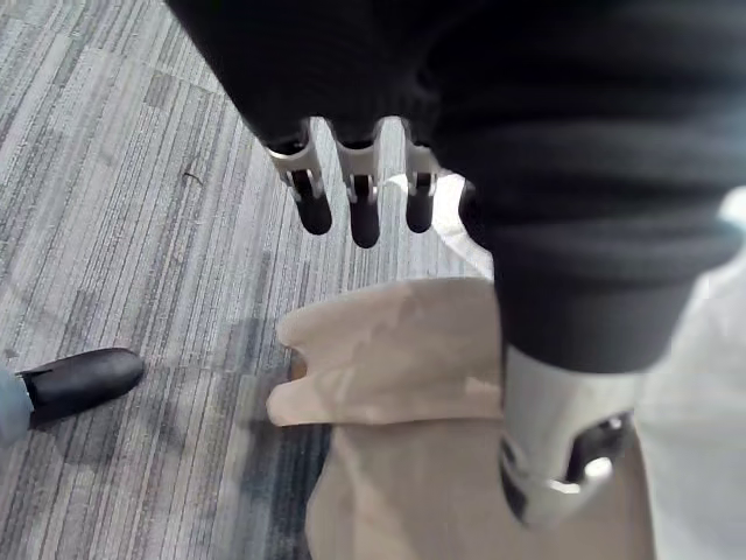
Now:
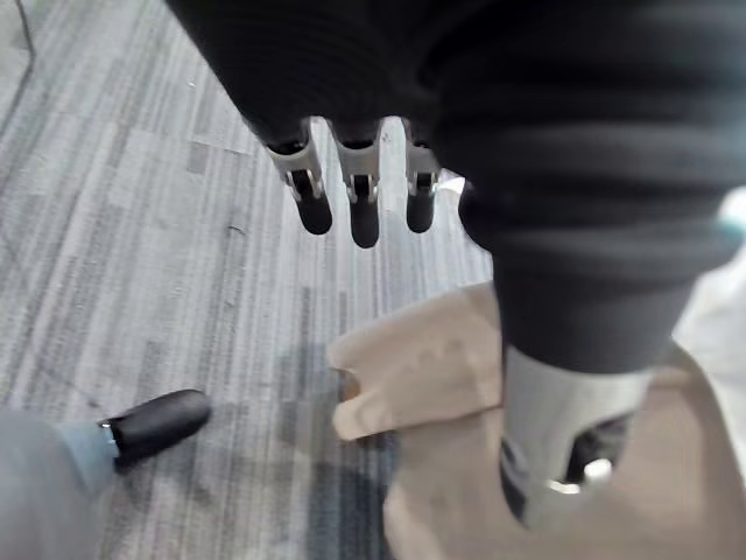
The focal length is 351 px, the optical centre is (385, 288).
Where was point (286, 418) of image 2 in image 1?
[226, 390]
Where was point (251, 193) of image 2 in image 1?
[217, 139]
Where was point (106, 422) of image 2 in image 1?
[22, 376]
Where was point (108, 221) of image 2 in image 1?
[47, 148]
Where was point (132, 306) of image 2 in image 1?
[63, 249]
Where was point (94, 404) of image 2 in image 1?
[12, 353]
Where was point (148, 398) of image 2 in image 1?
[72, 353]
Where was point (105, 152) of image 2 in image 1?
[51, 68]
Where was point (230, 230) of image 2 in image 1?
[186, 177]
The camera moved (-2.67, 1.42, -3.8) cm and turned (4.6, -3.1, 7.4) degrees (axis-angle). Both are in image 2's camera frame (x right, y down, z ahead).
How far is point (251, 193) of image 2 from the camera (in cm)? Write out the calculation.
In image 1: (217, 139)
Lens distortion: small
Corrected for the turn = (217, 139) rotated by (-4.6, 3.1, -7.4) degrees = (229, 195)
Shift in x = 229 - 251 = -22 px
Pixels from centre = 229 - 385 = -156 px
Depth = (focal length × move right - pixels from centre × move ahead) / shift = (351 × (-2.67) - (-156) × (-3.8)) / (-22) = (-937.17 - 592.8) / (-22) = -1529.97 / (-22) = 69.5 cm
